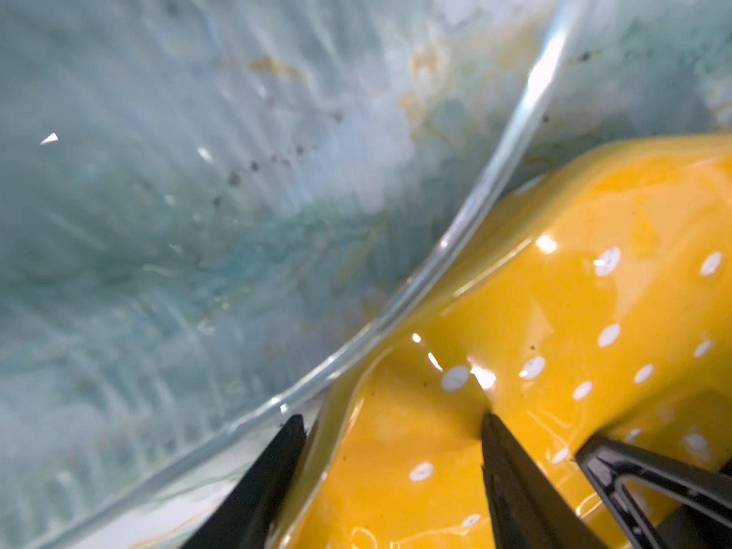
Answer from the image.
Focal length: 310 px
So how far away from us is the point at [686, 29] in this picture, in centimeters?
About 5.6cm.

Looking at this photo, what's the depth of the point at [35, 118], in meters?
About 0.036m.

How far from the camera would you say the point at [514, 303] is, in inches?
About 3.1in.

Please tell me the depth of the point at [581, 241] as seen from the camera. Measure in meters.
About 0.074m.

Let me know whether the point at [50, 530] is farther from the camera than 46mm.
Yes.

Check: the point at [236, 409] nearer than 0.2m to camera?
Yes.

